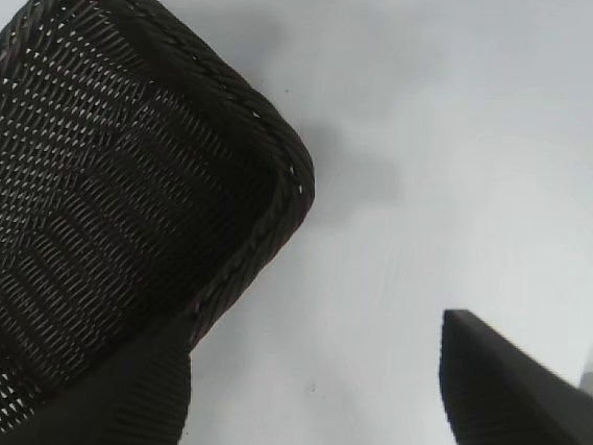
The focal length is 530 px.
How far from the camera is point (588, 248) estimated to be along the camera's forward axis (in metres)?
0.282

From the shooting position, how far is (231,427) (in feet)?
1.057

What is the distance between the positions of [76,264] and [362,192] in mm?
194

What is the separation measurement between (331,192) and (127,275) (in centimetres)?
14.3

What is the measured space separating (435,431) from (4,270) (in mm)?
279

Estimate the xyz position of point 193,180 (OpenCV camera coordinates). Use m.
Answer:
(-0.066, -0.027, 0.341)

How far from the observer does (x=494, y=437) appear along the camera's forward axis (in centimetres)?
9.3

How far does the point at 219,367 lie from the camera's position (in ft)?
1.076

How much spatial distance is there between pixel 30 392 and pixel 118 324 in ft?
0.213

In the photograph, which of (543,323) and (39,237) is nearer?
(543,323)

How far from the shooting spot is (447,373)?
11.6 centimetres

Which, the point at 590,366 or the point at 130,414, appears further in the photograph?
the point at 590,366

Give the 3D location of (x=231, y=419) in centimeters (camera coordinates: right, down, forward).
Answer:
(-3.8, 11.7, 32.3)

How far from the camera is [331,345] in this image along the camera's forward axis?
1.024ft

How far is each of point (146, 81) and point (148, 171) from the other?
0.190 ft

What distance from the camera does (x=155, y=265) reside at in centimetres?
34.6

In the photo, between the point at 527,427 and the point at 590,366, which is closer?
the point at 527,427

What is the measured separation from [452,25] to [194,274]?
0.217 metres

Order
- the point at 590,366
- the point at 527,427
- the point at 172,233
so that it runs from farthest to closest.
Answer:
1. the point at 172,233
2. the point at 590,366
3. the point at 527,427

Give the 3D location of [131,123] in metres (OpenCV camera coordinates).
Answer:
(-0.108, -0.065, 0.353)

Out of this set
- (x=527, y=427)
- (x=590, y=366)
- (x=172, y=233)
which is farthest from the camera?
(x=172, y=233)

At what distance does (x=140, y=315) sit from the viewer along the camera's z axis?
0.344 m

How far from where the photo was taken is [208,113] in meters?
0.339
